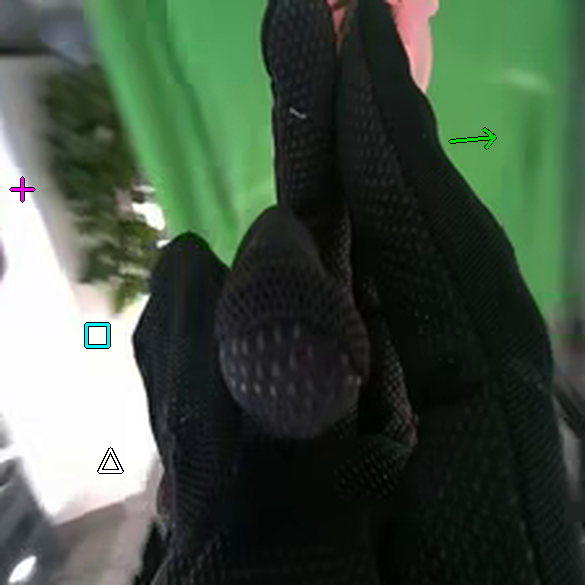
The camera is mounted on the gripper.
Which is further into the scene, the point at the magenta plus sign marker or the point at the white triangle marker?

point at the white triangle marker

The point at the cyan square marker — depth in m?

2.47

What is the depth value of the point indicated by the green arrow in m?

1.15

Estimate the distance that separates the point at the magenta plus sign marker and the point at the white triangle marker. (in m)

1.45

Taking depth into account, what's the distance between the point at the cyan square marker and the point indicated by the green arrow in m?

2.83

